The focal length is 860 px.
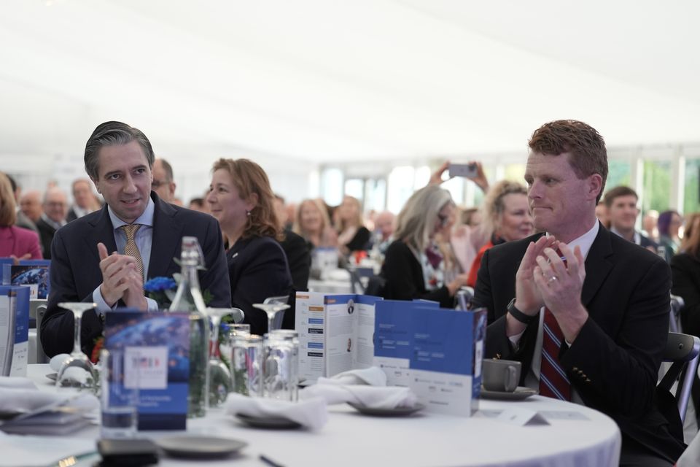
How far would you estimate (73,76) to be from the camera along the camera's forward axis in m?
19.2

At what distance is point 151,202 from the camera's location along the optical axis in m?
2.89

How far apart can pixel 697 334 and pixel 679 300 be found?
0.38m

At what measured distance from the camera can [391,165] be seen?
75.8 feet

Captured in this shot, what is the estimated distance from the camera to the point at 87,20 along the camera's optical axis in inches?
573

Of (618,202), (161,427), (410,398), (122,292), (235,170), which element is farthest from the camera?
(618,202)

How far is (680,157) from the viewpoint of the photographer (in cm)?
1608

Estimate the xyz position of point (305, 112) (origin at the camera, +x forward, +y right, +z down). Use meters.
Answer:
(18.75, -0.98, -2.64)

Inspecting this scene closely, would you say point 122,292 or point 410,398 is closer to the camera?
point 410,398

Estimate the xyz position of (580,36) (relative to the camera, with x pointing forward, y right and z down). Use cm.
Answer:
(1053, 281, -241)

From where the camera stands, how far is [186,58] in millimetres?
15969

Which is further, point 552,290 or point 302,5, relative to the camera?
point 302,5

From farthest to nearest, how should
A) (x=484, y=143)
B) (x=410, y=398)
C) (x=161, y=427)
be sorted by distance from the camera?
(x=484, y=143) > (x=410, y=398) > (x=161, y=427)

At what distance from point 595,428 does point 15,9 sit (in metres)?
14.7

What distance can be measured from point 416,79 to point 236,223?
412 inches

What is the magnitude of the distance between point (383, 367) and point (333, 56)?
1237cm

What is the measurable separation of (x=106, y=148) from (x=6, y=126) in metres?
18.1

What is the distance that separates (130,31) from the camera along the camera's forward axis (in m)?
14.8

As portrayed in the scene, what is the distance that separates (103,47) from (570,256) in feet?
50.2

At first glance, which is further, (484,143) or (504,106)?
(484,143)

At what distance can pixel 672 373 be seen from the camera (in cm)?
261

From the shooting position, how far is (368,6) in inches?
436

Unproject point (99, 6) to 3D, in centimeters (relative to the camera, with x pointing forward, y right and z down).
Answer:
(1365, -397, -360)
